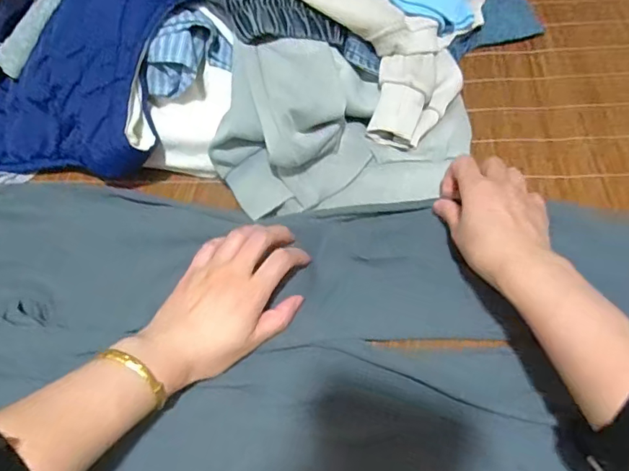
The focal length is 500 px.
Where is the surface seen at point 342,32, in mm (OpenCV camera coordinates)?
(27, -199, 491)

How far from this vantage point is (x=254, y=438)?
0.360 meters

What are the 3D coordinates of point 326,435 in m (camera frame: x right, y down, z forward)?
(0.009, 0.142, 0.356)

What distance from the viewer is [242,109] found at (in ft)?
1.452

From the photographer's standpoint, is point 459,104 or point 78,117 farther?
point 459,104

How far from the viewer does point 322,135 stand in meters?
0.454

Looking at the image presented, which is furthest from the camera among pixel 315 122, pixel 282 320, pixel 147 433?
pixel 315 122

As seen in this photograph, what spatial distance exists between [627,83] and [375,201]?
31.6cm

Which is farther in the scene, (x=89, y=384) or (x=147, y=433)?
(x=147, y=433)

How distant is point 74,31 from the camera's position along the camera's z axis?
46.0 centimetres

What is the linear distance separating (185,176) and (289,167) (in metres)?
0.134

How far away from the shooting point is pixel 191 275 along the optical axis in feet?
1.333

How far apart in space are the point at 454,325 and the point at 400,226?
3.98 inches

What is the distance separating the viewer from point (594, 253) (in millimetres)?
427

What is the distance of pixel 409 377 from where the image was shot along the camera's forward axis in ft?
1.236

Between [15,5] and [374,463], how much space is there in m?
0.526

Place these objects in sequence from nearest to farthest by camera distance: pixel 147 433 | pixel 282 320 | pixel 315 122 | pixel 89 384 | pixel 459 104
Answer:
pixel 89 384 < pixel 147 433 < pixel 282 320 < pixel 315 122 < pixel 459 104

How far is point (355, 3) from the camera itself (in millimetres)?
481

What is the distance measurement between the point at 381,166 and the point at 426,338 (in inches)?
7.01

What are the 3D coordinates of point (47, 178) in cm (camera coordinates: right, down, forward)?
(-28.1, -6.0, 53.2)

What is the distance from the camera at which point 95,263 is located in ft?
1.448

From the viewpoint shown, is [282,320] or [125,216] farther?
[125,216]

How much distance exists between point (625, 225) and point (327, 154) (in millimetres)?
273
